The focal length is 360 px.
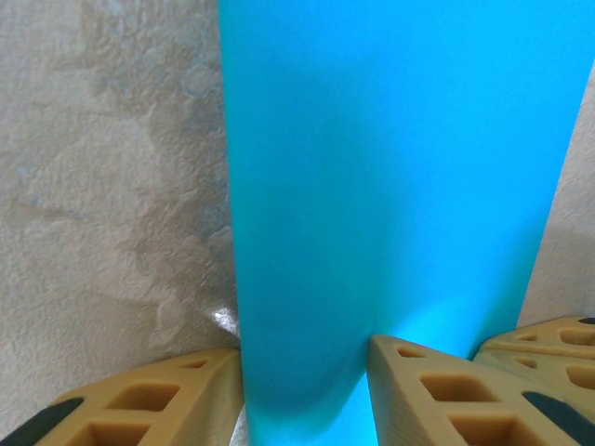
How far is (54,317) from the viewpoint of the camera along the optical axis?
7.2 cm

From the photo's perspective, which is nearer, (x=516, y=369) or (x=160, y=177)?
(x=160, y=177)

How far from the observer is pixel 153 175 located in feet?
0.220

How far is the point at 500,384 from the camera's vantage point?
0.065 metres

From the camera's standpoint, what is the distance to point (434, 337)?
0.105 meters

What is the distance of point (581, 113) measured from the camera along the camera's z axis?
0.089 meters

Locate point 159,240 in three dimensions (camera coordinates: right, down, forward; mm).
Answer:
(-27, 4, 72)

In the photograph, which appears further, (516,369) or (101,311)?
(516,369)

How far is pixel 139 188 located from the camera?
0.220ft

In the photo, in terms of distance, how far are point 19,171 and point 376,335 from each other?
0.267 ft

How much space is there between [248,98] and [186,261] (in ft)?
0.116

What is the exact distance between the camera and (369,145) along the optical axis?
0.075 meters

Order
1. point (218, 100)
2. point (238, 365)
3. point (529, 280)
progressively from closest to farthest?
point (218, 100)
point (238, 365)
point (529, 280)

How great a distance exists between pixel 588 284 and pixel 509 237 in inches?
1.78

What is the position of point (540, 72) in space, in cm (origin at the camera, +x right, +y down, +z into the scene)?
(5.6, -3.4, 8.2)

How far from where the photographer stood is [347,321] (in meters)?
0.090

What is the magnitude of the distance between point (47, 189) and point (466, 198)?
0.293 ft

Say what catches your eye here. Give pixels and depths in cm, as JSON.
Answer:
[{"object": "teal paper sheet", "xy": [391, 185], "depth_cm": 8.1}]
